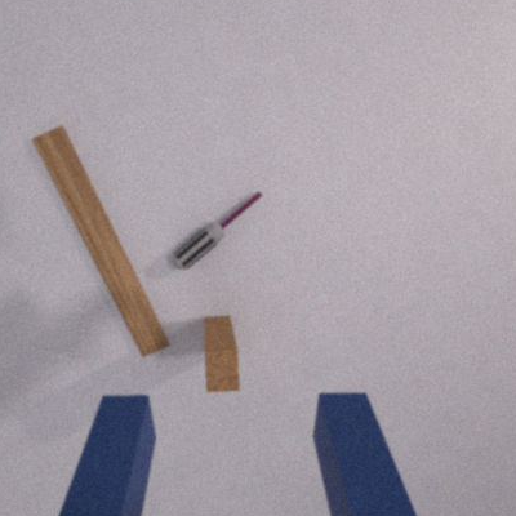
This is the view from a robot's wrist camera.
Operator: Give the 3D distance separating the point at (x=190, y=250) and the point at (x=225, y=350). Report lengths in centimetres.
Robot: Approx. 8.2 cm.
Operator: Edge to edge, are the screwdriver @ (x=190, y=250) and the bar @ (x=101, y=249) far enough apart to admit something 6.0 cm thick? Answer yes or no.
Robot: No.
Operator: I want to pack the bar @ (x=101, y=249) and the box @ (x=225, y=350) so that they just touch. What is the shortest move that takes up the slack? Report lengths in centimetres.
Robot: Approx. 2.8 cm.
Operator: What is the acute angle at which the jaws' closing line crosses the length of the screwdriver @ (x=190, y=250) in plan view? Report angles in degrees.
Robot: Approx. 39 deg.
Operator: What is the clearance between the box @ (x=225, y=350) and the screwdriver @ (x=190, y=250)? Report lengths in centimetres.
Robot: Approx. 4.1 cm.
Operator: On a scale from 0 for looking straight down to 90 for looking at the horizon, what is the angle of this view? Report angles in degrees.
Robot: Approx. 11 deg.
